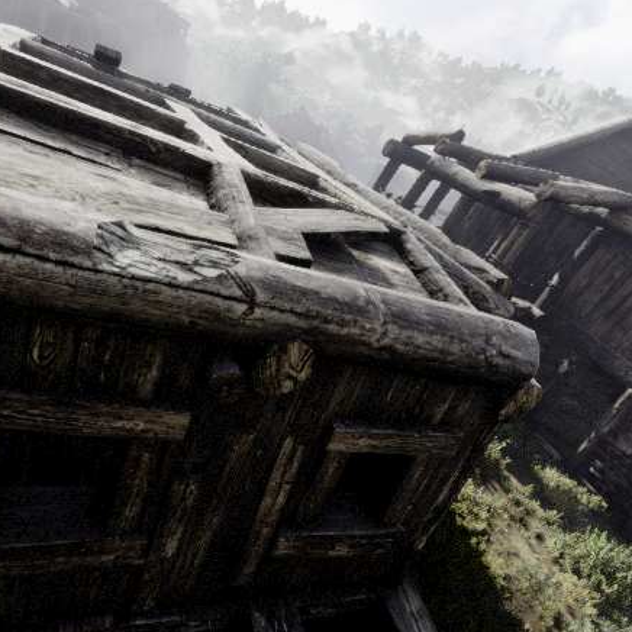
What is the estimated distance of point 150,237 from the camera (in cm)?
257

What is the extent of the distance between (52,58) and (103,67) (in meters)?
2.64

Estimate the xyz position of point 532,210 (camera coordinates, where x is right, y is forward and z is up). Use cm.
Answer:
(471, 1083, 223)

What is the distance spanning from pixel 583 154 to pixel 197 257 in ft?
56.6

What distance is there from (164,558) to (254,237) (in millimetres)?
2501

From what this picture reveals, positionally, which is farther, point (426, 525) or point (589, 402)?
point (589, 402)

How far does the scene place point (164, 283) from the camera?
2324 millimetres

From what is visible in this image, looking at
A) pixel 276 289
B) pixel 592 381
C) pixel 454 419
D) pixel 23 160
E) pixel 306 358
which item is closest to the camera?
pixel 276 289

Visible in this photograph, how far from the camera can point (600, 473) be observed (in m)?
10.0

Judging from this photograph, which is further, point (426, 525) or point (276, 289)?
point (426, 525)

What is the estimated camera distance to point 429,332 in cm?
325

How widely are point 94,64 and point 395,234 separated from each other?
7630 mm

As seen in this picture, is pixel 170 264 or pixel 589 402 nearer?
pixel 170 264

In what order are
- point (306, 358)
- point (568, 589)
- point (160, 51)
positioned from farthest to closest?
point (160, 51) > point (568, 589) > point (306, 358)

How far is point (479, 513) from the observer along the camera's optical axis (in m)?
7.53

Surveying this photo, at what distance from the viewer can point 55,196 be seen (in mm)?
2926

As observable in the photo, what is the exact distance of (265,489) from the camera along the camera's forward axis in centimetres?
333

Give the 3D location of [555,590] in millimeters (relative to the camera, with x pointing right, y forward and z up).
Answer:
(3576, 6777, -4128)

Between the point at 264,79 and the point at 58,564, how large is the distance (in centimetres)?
6334

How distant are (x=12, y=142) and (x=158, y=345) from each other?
1.98m

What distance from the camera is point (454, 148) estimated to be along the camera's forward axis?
1426cm

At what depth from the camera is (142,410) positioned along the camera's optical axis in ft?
8.44

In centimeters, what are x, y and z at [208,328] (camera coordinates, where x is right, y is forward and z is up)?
(-60, 250, -8)
